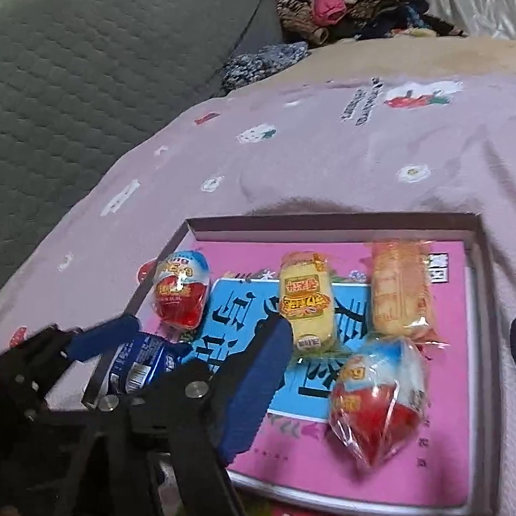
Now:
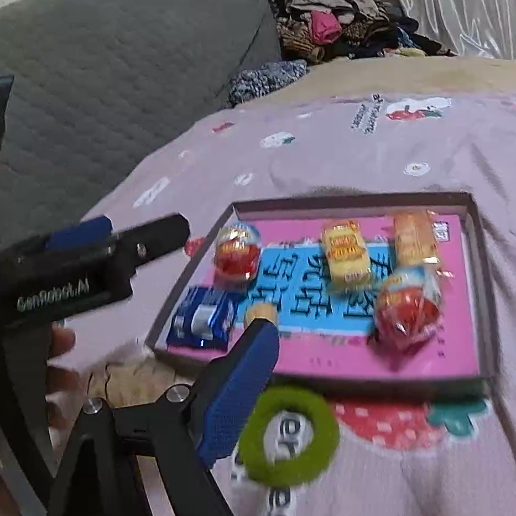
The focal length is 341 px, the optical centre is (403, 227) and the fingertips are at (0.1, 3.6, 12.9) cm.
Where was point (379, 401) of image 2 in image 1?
out of view
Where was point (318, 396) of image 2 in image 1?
[260, 500]
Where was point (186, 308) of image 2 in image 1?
[122, 363]
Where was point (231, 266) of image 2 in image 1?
[170, 311]
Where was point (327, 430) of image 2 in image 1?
out of view
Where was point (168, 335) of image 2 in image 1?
[107, 392]
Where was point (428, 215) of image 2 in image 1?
[421, 247]
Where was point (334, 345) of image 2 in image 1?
[284, 433]
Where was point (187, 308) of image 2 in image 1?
[122, 364]
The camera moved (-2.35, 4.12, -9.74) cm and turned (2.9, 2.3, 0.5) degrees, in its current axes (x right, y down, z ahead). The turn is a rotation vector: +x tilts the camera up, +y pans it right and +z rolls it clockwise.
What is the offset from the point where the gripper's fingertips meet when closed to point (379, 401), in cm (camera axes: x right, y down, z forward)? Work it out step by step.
Same point in image 1: out of view, so can't triangulate
Depth: about 22.4 cm
Right of the camera: about -1.7 cm
Down from the camera: about 12.6 cm
Offset = (right, down, depth) - fingertips = (-1.7, 12.6, 22.4) - (0.1, 3.6, 12.9) = (-1.8, 9.0, 9.5) cm
Between the fingers? no
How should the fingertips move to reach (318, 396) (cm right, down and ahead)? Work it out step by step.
Same point in image 1: (260, 500)
Lens distortion: too large to triangulate
Depth: about 21.4 cm
Right of the camera: about -6.0 cm
Down from the camera: about 11.9 cm
Offset = (right, down, depth) - fingertips = (-6.0, 11.9, 21.4) - (0.1, 3.6, 12.9) = (-6.1, 8.3, 8.5) cm
Between the fingers? no
